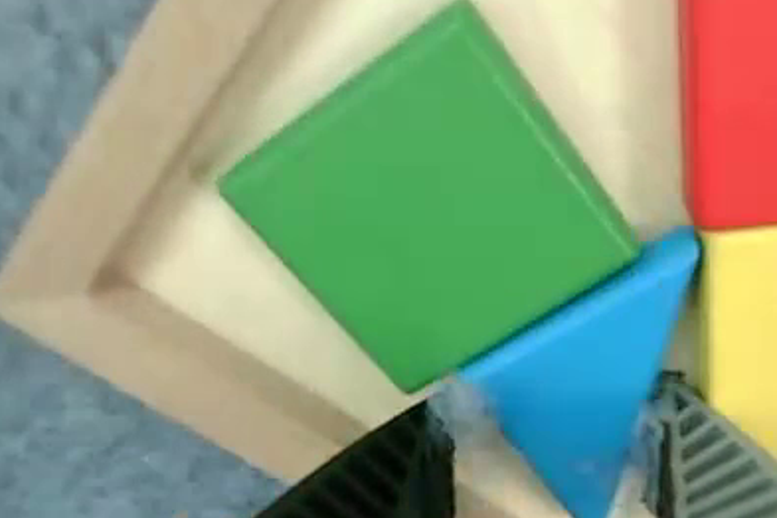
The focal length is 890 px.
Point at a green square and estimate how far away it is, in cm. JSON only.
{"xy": [431, 204], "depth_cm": 10.3}
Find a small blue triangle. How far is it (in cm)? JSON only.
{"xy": [568, 382], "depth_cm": 11.3}
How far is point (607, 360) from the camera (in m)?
0.11
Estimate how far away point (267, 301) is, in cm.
11.6
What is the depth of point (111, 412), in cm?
12.7
